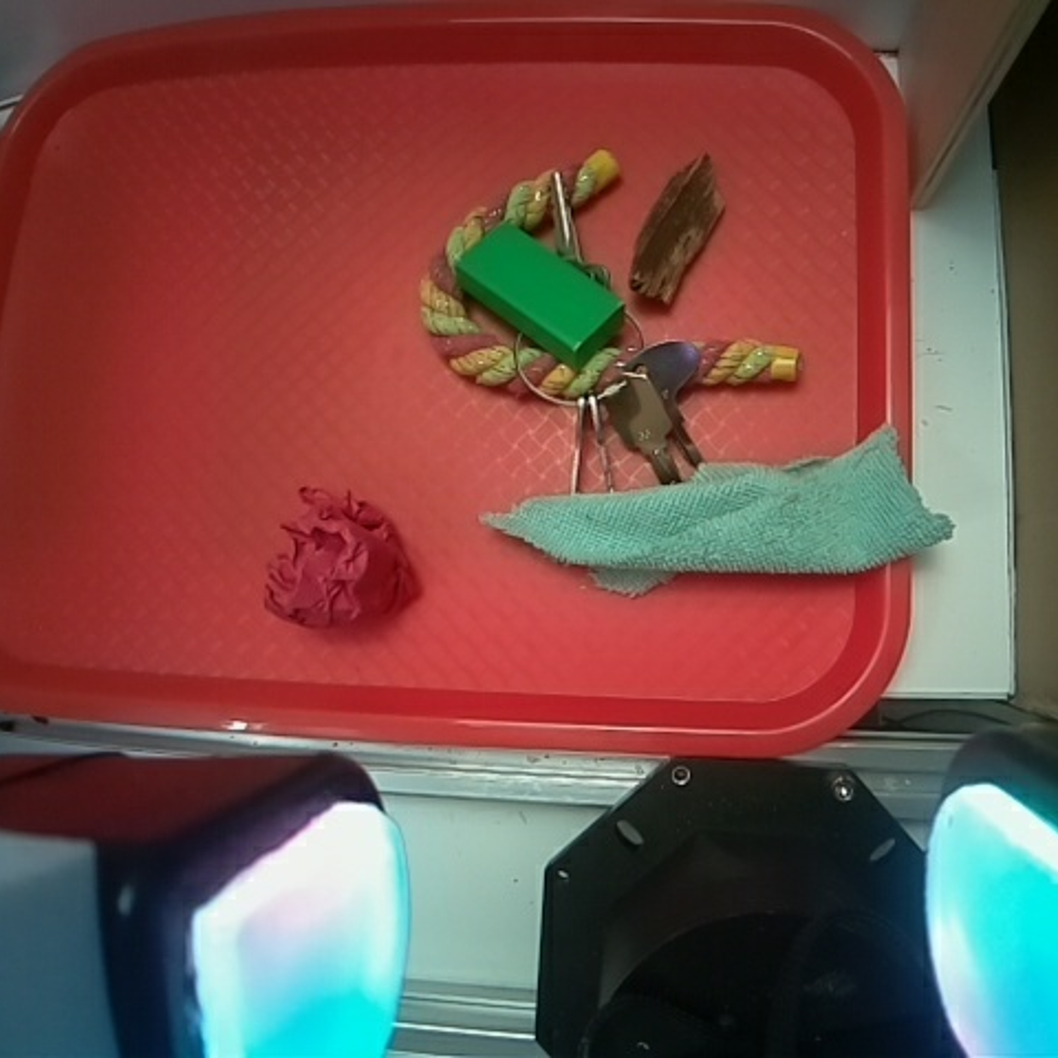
The brown scrap at pixel <677, 223> has a width of 2.6 cm.
Between the red tray at pixel <146, 265> and the red paper at pixel <338, 558>, the one closer to the camera is the red paper.
The real-world width of the green block at pixel <538, 296> is close to 3.4 cm.
The green block at pixel <538, 296> is at a depth of 27.1 cm.
The depth at the light blue cloth at pixel <735, 516> is 26.5 cm.
